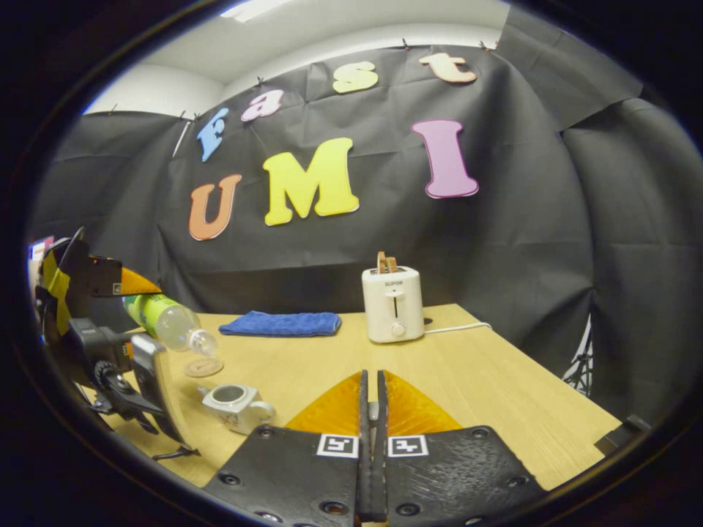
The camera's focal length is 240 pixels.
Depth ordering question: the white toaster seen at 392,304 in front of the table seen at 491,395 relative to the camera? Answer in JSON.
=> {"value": false}
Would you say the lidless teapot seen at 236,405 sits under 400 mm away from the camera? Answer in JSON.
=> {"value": true}
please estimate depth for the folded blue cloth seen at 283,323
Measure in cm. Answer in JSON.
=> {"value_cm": 62.7}
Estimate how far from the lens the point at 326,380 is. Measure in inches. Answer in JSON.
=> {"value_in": 13.1}
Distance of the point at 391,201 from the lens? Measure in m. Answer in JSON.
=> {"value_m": 0.674}
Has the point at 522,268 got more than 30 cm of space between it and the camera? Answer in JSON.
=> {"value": true}
